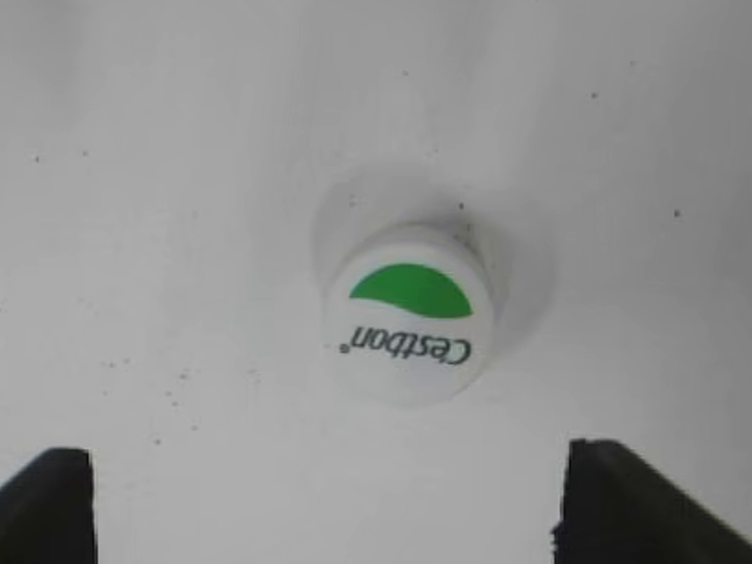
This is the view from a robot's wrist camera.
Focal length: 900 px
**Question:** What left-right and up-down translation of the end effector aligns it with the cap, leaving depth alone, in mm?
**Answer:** right: 15 mm, then up: 10 mm

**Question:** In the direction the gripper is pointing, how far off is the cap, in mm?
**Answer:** 45 mm

